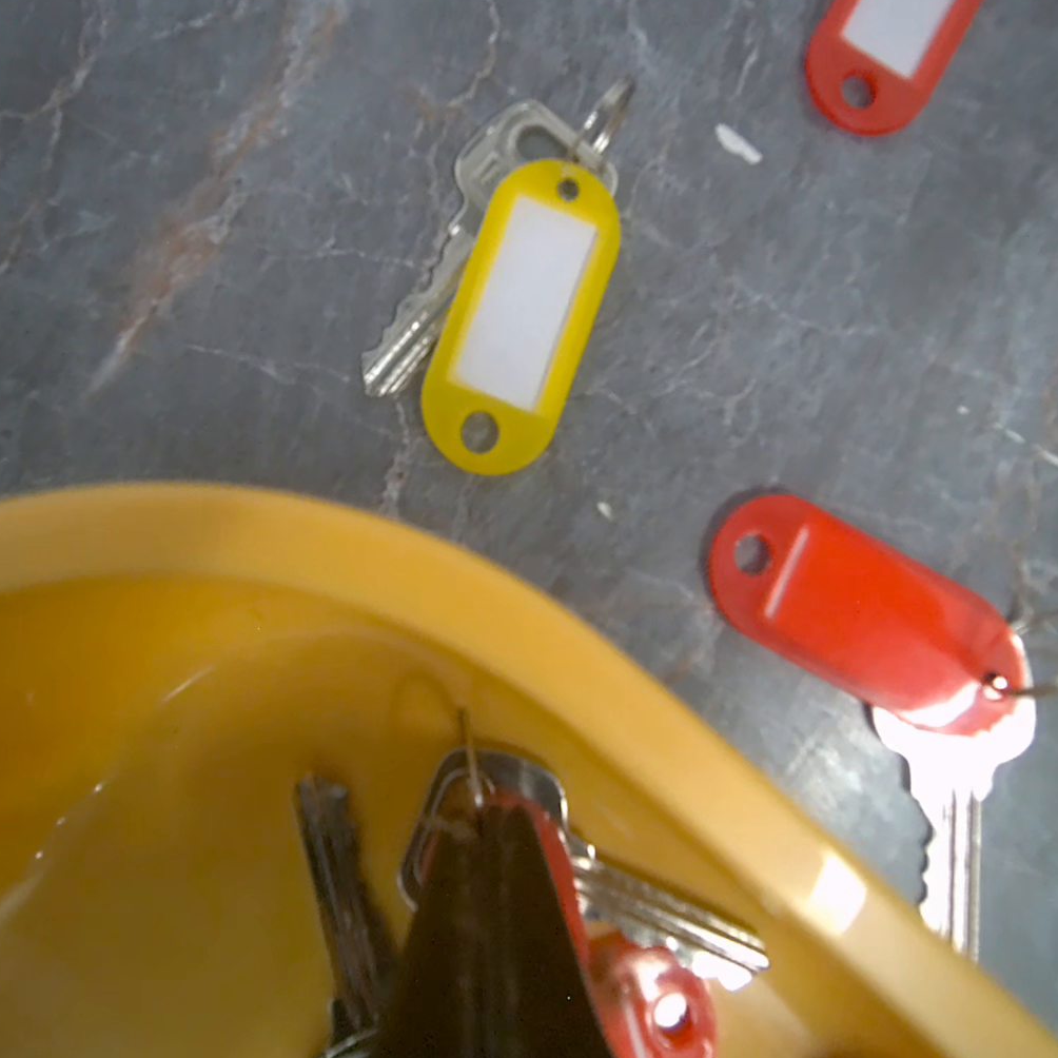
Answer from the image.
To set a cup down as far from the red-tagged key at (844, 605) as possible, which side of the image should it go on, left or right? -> left
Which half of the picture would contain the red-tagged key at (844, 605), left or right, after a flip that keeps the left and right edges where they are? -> right
